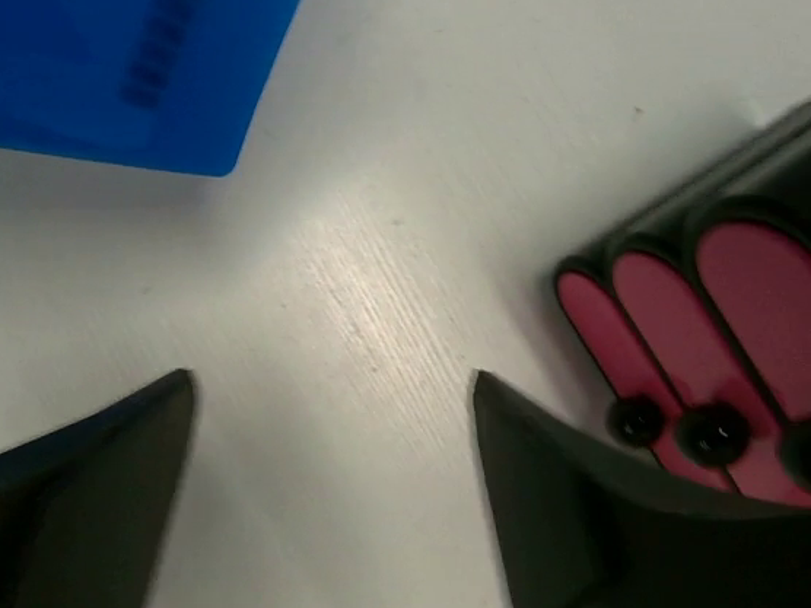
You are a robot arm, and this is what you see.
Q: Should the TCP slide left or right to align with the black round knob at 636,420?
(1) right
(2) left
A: (1) right
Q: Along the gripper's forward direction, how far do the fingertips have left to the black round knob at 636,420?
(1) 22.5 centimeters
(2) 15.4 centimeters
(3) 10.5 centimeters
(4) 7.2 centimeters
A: (4) 7.2 centimeters
